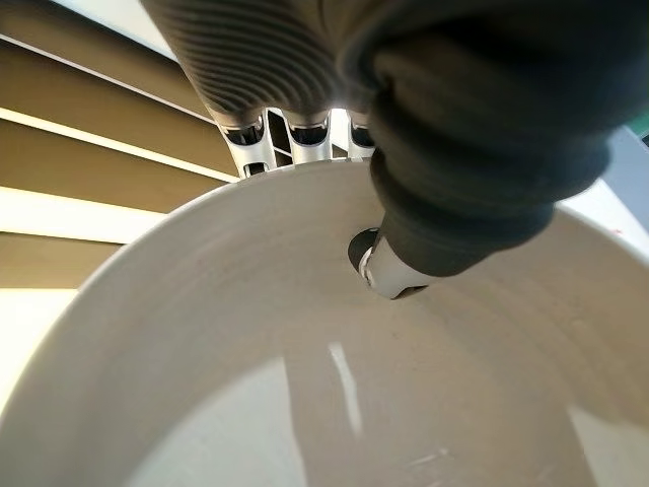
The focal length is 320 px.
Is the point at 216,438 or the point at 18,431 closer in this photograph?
the point at 18,431

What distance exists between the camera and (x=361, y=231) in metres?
0.104

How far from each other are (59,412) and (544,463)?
13.0 centimetres

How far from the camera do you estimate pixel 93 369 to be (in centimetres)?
8.1

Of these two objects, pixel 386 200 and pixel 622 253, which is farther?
pixel 622 253

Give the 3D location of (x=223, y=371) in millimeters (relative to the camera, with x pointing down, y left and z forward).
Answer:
(35, 34, 101)

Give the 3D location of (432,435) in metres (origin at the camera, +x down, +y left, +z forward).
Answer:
(0.054, -0.031, 0.099)

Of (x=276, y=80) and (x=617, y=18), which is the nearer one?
(x=617, y=18)

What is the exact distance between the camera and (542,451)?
3.73 inches

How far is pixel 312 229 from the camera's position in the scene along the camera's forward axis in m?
0.101

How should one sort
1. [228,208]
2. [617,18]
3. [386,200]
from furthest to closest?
[228,208]
[386,200]
[617,18]

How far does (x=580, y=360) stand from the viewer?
0.318 feet

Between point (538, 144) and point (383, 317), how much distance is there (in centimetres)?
7.9

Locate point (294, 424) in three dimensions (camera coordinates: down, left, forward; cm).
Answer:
(5.1, 1.2, 9.9)

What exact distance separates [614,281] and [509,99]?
0.257 ft

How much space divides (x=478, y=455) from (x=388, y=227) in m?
0.079

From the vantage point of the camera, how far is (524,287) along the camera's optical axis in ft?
0.334

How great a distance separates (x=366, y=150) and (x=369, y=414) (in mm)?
84

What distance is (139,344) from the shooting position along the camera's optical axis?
0.290 ft

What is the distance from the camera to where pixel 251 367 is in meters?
0.104

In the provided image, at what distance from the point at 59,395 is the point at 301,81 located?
0.296 feet

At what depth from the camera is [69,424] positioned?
2.98 inches

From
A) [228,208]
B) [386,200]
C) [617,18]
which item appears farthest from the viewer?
[228,208]
